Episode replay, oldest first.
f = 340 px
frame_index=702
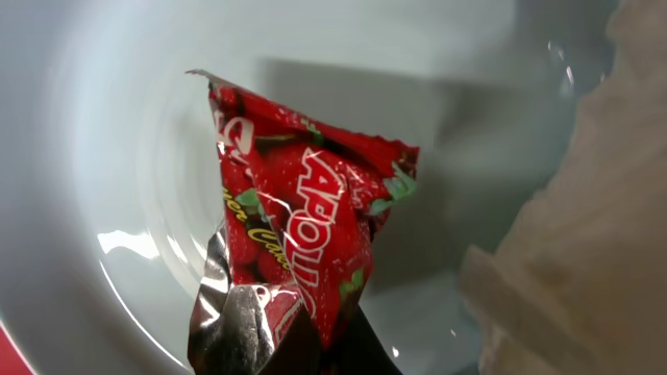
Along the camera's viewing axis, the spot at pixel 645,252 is 10.1cm out.
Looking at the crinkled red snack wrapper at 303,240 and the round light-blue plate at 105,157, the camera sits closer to the crinkled red snack wrapper.
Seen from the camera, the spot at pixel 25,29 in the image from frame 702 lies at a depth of 8.7cm.
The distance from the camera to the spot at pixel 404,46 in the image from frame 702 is 9.7cm.
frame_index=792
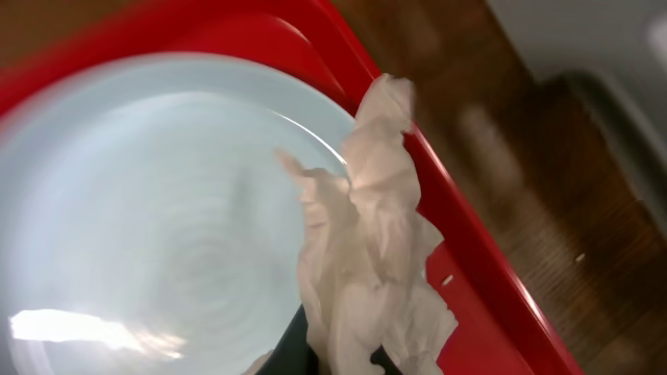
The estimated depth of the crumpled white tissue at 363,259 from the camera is 7.7cm.
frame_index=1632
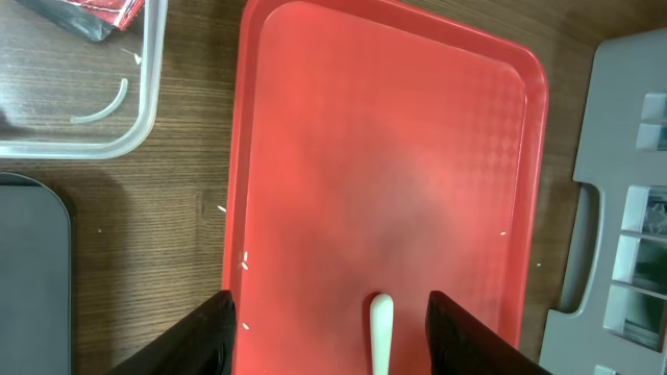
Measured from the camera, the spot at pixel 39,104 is 18.3cm away.
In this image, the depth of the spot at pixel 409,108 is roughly 28.3cm.
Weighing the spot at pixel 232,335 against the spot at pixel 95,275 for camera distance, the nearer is the spot at pixel 232,335.
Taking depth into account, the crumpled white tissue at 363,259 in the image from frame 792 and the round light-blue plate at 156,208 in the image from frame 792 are 10.8cm apart.
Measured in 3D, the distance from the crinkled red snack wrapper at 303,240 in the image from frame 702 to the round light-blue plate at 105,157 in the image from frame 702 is 7.2cm.
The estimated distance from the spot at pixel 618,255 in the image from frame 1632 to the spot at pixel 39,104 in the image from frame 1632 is 49.5cm.
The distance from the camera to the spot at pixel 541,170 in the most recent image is 36.7cm.
